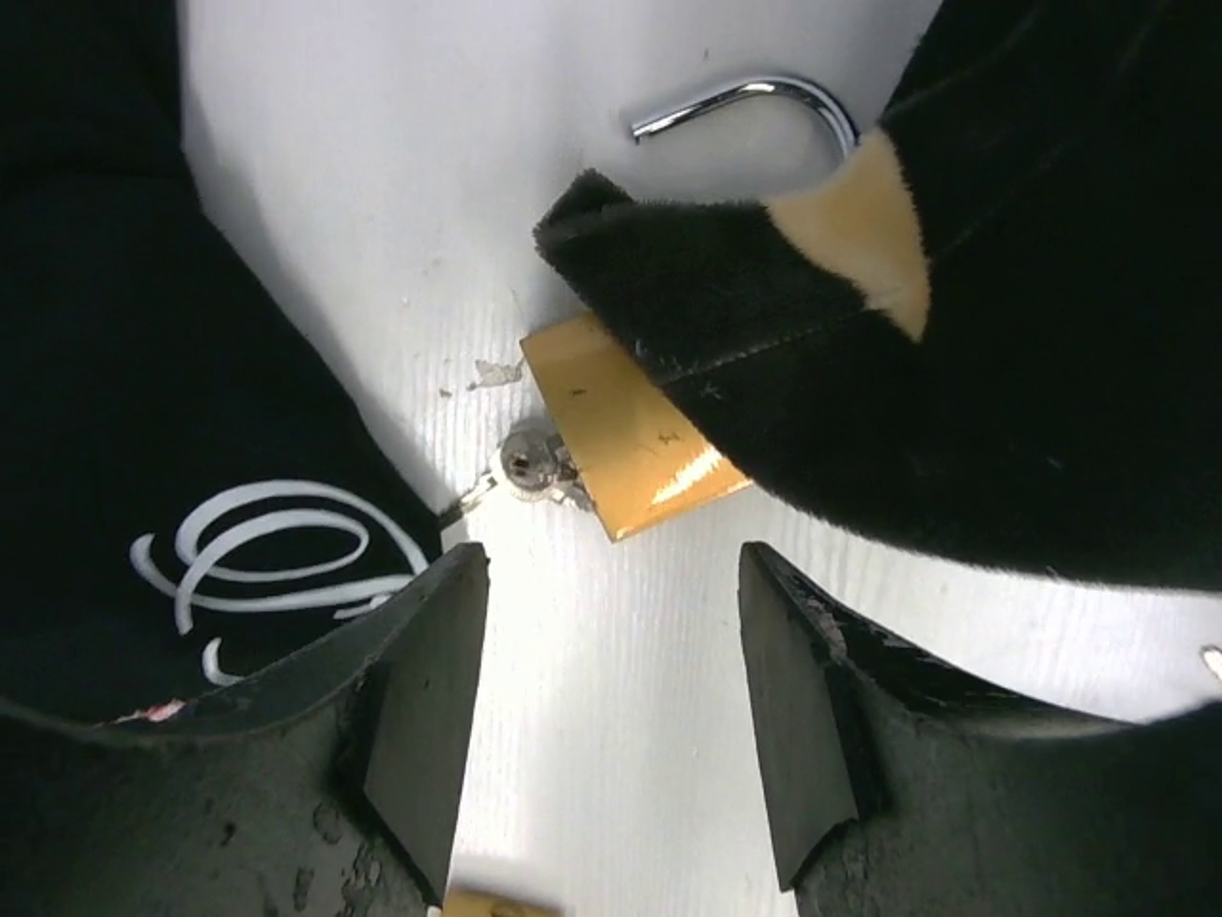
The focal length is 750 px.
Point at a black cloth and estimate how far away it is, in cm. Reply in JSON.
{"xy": [115, 383], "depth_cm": 17.6}
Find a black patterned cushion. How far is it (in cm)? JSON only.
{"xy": [993, 325], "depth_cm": 15.6}
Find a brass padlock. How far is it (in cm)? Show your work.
Position in the image: (631, 449)
Endpoints: (585, 314), (681, 512)
Size in the image = √((681 - 585)² + (512 - 314)²) = 220 px
Real size ≈ 6.4 cm
Distance = focal length × real size / size in the image = 750 × 6.4 / 220 = 21.8 cm
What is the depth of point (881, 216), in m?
0.18
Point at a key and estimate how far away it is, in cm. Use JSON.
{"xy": [529, 465], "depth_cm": 22.6}
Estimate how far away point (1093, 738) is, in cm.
4.2
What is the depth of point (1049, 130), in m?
0.15
